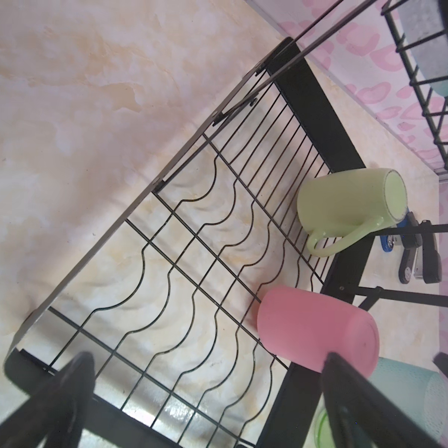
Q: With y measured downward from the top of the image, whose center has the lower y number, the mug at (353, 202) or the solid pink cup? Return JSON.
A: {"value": "the mug"}
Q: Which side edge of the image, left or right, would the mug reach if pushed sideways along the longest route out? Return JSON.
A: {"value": "left"}
